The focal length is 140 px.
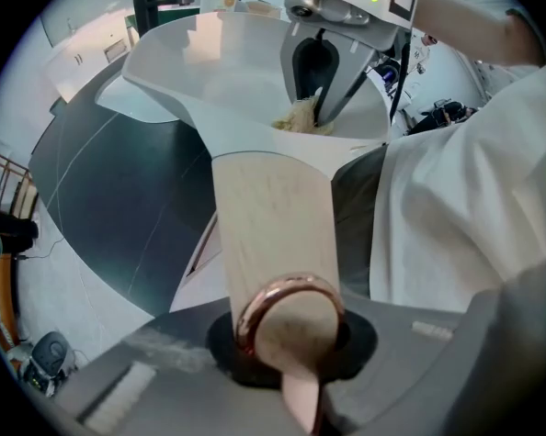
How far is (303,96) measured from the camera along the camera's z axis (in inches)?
5.00

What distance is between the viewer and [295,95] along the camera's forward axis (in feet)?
0.424

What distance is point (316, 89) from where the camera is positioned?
0.130 meters

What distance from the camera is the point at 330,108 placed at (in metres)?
0.115
